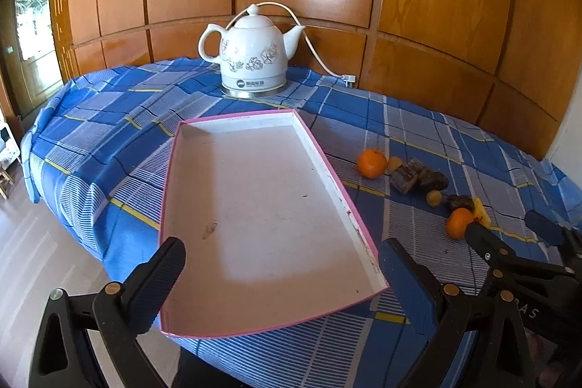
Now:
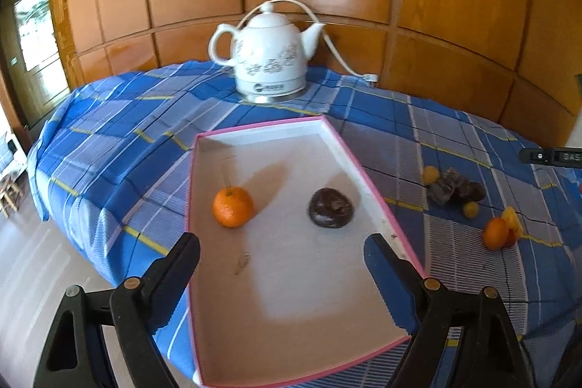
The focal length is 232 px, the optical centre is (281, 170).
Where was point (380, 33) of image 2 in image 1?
[360, 36]
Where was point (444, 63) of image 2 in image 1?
[421, 66]
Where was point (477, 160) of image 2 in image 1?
[448, 156]
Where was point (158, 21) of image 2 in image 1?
[153, 18]
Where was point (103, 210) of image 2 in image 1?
[92, 185]
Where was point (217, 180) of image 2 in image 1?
[195, 161]
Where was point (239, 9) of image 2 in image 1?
[229, 11]
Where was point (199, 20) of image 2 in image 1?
[192, 19]
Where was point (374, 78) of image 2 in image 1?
[353, 79]
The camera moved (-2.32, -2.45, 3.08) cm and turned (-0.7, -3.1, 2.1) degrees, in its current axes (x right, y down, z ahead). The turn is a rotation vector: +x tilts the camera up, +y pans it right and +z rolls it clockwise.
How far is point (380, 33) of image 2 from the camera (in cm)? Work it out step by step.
In image 1: (360, 36)
Lens distortion: too large to triangulate
Estimated depth ≈ 44.9 cm
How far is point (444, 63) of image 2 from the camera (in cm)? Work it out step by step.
In image 1: (421, 66)
Lens distortion: too large to triangulate
Estimated depth ≈ 42.5 cm
